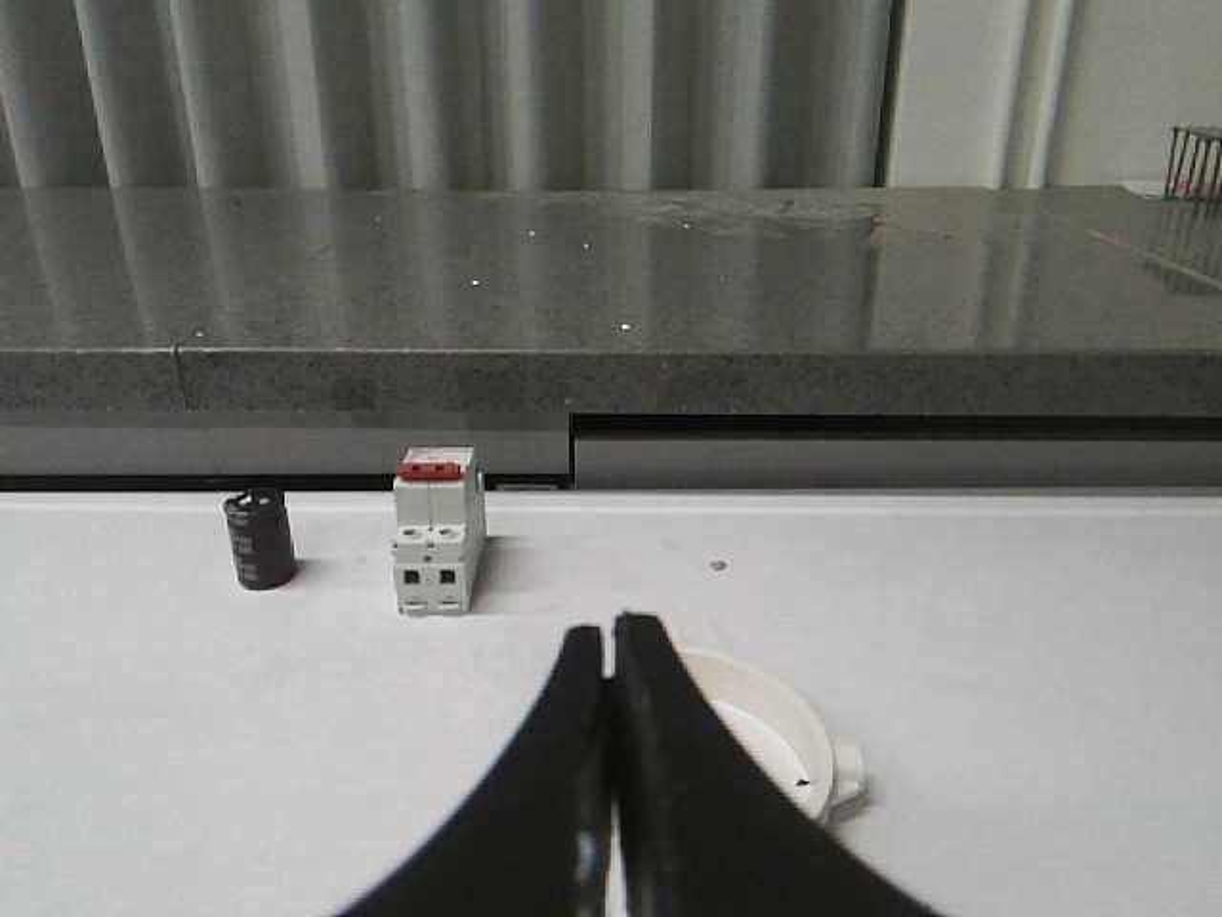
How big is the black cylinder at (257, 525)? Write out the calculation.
Actual size: about 5.2 cm
Endpoints: (251, 489), (269, 587)
Apparent size = sqrt((269 - 251)^2 + (587 - 489)^2) = 100 px
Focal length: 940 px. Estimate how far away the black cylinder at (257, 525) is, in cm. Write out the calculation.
Depth = focal length * actual size / apparent size = 940 * 5.2 / 100 = 48.9 cm
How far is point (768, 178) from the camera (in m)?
1.071
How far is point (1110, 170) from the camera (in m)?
1.086
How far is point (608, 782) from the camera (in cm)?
8.7
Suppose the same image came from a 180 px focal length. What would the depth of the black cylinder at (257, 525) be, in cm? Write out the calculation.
Depth = focal length * actual size / apparent size = 180 * 5.2 / 100 = 9.4 cm
